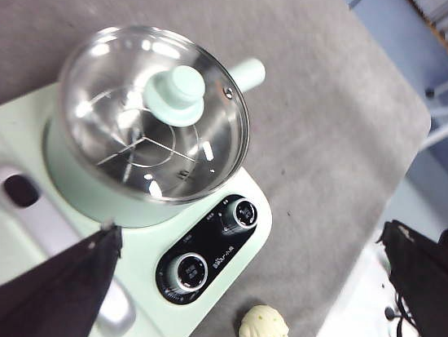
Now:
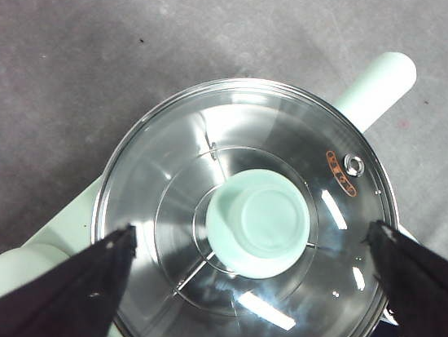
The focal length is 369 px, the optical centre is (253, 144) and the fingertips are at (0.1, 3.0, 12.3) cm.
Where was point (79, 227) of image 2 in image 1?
[10, 122]
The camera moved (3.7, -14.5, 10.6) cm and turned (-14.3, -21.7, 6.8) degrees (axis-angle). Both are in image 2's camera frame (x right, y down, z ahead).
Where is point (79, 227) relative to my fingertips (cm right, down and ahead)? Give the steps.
Same point in image 1: (10, 122)
Lens distortion: small
Corrected for the turn = (10, 122) rotated by (14.3, 21.7, -6.8) degrees = (166, 55)
Disparity in y = 55 - 227 = -172 px
Pixels from centre = 55 - 144 = -89 px
Depth = (focal length × move down - pixels from centre × move ahead) / disparity = (369 × (-14.5) - (-89) × 10.6) / (-172) = (-5350.5 - (-943.4)) / (-172) = -4407.1 / (-172) = 25.6 cm
Right of the camera = (x - centre x) × depth / focal length = (79 - 253) × 25.6 / 369 = -12.1 cm
Down from the camera = (y - centre y) × depth / focal length = (227 - 144) × 25.6 / 369 = 5.8 cm
Offset = (right, down, depth) - fingertips = (-12.1, 5.8, 25.6) - (0.1, 3.0, 12.3) = (-12.2, 2.8, 13.3) cm
Would closing now pinch that exact spot? no
